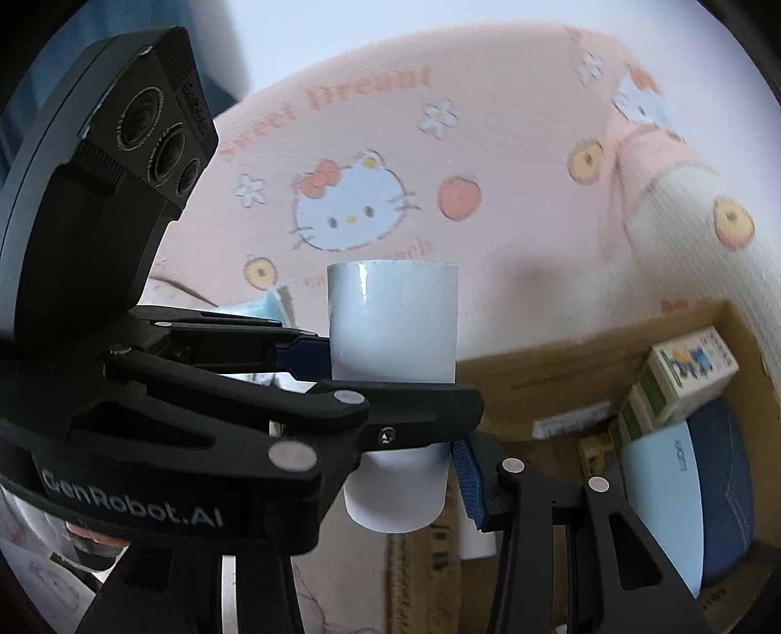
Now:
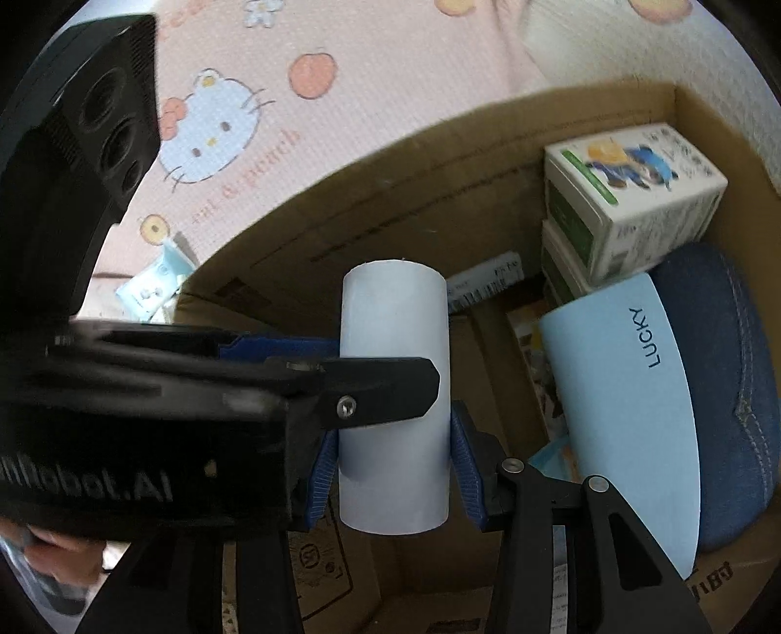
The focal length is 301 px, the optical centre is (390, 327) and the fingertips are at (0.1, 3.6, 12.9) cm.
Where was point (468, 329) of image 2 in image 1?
[550, 448]
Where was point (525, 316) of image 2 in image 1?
[593, 443]
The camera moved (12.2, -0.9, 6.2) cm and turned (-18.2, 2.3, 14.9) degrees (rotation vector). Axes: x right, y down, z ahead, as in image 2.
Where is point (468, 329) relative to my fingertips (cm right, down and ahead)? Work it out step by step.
Match in image 1: (550, 448)
Lens distortion: too large to triangulate
Estimated depth ≈ 25.3 cm
Right of the camera = (x - centre x) * depth / focal length = (468 - 390) * 25.3 / 301 = 6.6 cm
Down from the camera = (y - centre y) * depth / focal length = (329 - 327) * 25.3 / 301 = 0.2 cm
From the fingertips = (right, down, depth) - fingertips = (6.6, 0.2, 25.3) - (0.1, 3.6, 12.9) = (6.5, -3.4, 12.4) cm
Would the fingertips close on that exact spot? no
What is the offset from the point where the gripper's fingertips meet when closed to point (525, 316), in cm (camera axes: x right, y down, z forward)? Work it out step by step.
Match in image 1: (593, 443)
Lens distortion: too large to triangulate
Estimated depth ≈ 23.3 cm
Right of the camera ≈ 11.2 cm
Down from the camera ≈ -0.9 cm
From the fingertips = (right, down, depth) - fingertips = (11.2, -0.9, 23.3) - (0.1, 3.6, 12.9) = (11.1, -4.5, 10.4) cm
Would the fingertips close on that exact spot? no
